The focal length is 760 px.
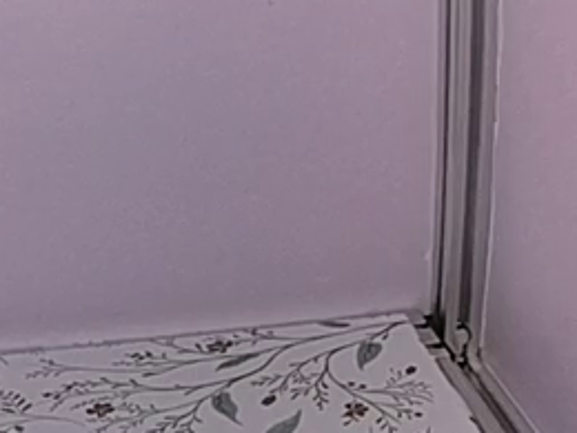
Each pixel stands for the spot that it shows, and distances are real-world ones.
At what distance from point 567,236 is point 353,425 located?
0.500ft

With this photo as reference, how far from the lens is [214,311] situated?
1.677ft

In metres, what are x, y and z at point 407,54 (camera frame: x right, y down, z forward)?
(0.076, -0.105, 0.480)

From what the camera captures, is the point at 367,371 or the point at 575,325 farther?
the point at 367,371

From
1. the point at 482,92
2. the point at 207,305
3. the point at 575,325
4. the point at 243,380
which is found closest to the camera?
the point at 575,325

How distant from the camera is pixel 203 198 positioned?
0.487 metres

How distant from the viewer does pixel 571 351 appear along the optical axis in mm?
383

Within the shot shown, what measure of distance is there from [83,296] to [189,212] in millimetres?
92

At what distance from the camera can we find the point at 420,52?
1.577ft

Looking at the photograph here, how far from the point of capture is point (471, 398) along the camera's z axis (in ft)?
1.364

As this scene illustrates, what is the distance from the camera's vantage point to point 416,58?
482 millimetres

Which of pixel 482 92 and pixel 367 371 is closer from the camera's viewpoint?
pixel 367 371

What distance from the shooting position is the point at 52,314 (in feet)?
1.615

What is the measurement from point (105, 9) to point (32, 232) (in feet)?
0.489

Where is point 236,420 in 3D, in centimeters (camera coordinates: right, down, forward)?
(-2.8, 10.9, 39.5)

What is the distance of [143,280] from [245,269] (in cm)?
6.9

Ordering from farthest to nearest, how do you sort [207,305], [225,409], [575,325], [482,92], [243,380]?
[207,305], [482,92], [243,380], [225,409], [575,325]

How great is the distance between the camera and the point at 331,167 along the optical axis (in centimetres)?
49.6

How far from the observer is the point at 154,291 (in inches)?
19.71

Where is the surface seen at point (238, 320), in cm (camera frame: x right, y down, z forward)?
(-3.4, 7.0, 50.9)

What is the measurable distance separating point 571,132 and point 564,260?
0.070 metres

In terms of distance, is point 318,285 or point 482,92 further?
point 318,285

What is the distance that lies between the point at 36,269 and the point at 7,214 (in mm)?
42
